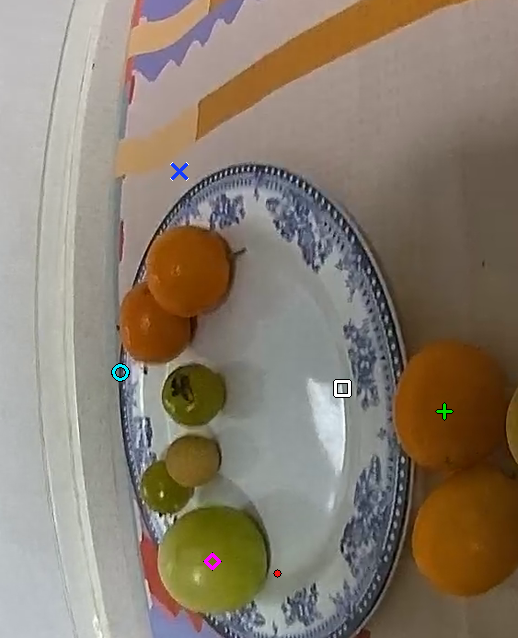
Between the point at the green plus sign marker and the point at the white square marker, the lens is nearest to the point at the green plus sign marker.
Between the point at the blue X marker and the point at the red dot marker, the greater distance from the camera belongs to the point at the blue X marker.
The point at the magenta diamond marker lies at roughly 22.2cm from the camera.
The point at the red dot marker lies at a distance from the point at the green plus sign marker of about 13.4cm.
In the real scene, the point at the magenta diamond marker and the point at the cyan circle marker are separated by 14.8cm, point to point.
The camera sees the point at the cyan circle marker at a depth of 33.7cm.
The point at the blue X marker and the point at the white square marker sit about 17.4cm from each other.
